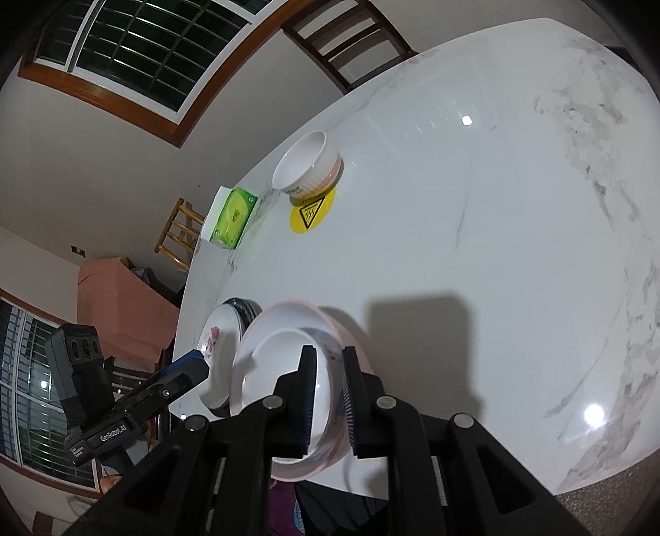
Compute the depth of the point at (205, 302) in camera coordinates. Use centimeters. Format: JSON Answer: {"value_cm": 57.5}
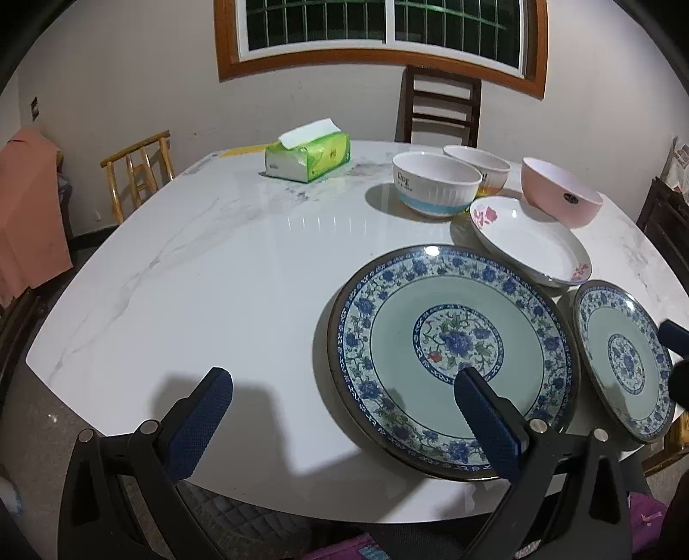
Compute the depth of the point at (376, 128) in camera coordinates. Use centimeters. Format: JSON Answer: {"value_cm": 100.6}
